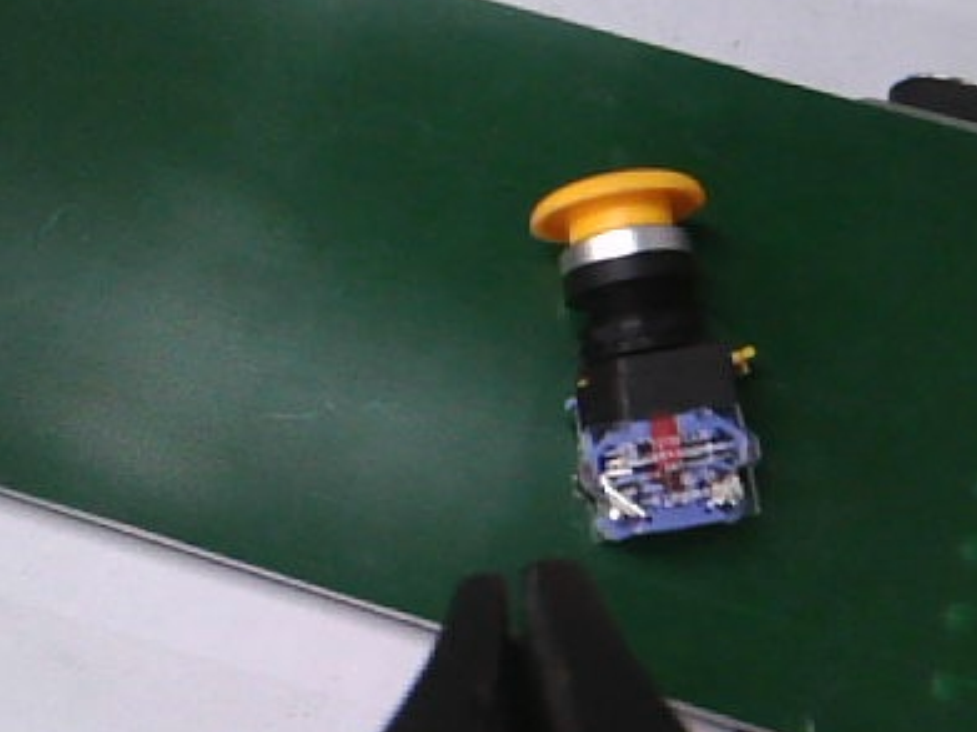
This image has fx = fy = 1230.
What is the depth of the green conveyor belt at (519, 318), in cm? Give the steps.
Physical size ≈ 14.1 cm
Edges: (435, 613), (601, 34)
Size in pixels = √((601 - 435)² + (613 - 34)²) = 602 px
Depth = focal length · physical size / size in pixels = 1230 · 14.1 / 602 = 28.8 cm
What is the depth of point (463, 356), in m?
0.277
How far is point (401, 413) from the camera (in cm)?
27.4
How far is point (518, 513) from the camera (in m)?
0.268
